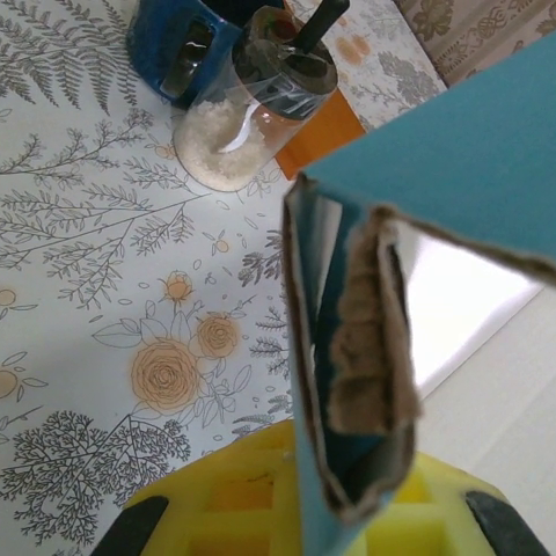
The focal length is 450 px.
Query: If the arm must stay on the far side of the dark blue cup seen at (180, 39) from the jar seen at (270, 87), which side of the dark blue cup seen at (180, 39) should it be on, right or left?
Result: left
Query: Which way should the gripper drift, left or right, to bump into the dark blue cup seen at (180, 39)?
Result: left
